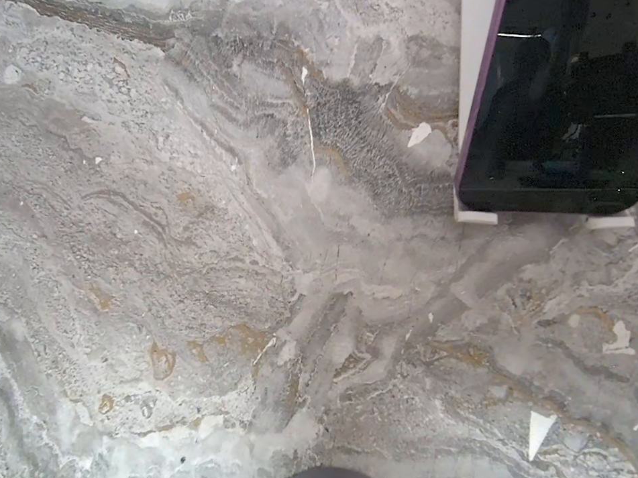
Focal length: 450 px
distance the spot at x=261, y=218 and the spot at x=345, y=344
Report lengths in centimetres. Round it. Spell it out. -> seven centimetres
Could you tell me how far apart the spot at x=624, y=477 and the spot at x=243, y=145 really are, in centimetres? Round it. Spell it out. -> twenty-one centimetres
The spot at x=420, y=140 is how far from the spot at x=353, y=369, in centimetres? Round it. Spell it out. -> ten centimetres
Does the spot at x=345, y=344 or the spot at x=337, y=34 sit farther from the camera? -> the spot at x=337, y=34
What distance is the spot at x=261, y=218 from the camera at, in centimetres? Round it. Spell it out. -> twenty-two centimetres
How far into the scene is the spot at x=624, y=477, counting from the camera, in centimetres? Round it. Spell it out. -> eighteen centimetres
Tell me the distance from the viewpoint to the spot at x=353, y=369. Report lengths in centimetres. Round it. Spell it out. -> twenty centimetres
